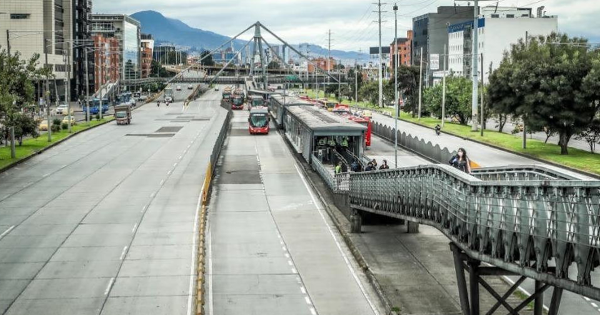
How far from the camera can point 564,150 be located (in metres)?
62.6

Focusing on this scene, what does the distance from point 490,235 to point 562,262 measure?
11.0 ft

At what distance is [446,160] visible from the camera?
5587cm

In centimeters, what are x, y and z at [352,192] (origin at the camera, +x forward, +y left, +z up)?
(3954, -235, -159)

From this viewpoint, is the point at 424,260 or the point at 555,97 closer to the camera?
the point at 424,260

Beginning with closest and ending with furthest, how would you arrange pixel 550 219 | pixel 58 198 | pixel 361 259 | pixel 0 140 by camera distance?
pixel 550 219 → pixel 361 259 → pixel 58 198 → pixel 0 140

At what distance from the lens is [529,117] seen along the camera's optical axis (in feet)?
208

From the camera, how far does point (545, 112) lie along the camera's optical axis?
61691 millimetres

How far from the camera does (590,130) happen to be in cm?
6362

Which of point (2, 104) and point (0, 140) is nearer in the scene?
point (2, 104)

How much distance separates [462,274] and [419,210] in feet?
19.5

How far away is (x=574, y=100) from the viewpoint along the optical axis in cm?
6046

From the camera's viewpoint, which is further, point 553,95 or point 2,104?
point 553,95

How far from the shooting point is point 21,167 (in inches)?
2326

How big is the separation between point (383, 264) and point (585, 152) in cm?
3854

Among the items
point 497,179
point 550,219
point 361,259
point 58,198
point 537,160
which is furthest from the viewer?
point 537,160

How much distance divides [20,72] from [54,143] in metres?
12.9

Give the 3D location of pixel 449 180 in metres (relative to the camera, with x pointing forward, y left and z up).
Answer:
(23.08, -3.93, -0.60)

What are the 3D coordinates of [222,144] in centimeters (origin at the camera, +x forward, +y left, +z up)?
(7673, 676, 112)

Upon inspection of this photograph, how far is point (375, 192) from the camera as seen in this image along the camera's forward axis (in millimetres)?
35387

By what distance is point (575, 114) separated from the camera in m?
61.2

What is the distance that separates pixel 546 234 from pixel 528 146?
53490mm

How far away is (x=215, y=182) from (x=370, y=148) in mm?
25251
